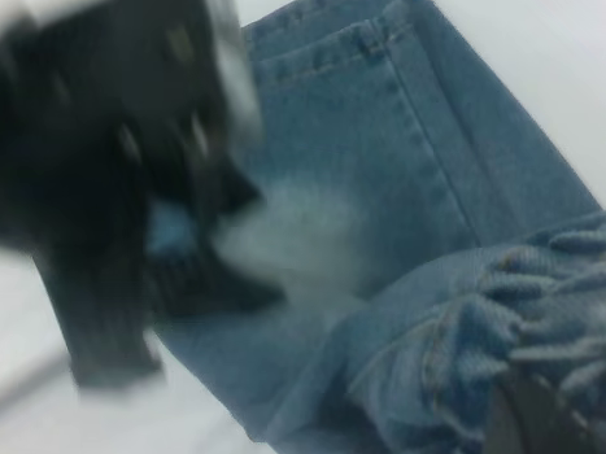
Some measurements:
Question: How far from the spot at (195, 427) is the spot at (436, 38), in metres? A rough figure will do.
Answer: 0.24 m.

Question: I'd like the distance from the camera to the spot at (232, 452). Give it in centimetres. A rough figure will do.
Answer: 37 cm.

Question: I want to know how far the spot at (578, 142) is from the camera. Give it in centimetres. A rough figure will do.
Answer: 38 cm.

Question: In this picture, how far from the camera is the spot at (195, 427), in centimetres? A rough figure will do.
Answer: 38 cm.

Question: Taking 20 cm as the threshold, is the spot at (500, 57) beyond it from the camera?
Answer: Yes.

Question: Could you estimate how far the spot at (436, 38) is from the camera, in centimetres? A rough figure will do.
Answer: 43 cm.

